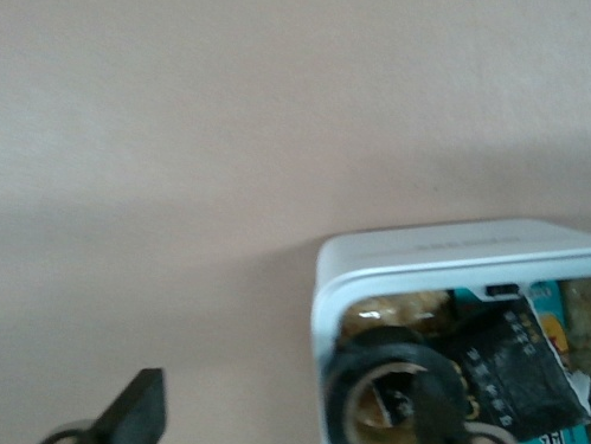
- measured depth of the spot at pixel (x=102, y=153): 288mm
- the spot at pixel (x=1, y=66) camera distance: 282mm
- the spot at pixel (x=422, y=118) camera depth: 277mm
